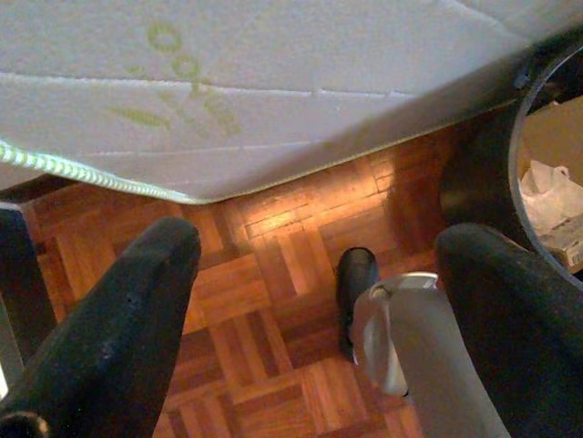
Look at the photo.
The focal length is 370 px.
how far away is the wood floor at (273, 255) from the camera in this shot
(1) 96.8 centimeters
(2) 64.6 centimeters
Answer: (2) 64.6 centimeters
Estimate, in the real 3D scene, the distance from the wood floor at (273, 255) to the mattress at (228, 82).
(1) 45.6 centimeters
(2) 82.0 centimeters
Answer: (1) 45.6 centimeters
What's the depth to the mattress at (228, 82)?
(1) 6.0 centimeters
(2) 21.4 centimeters
(3) 40.4 centimeters
(4) 11.3 centimeters
Answer: (2) 21.4 centimeters
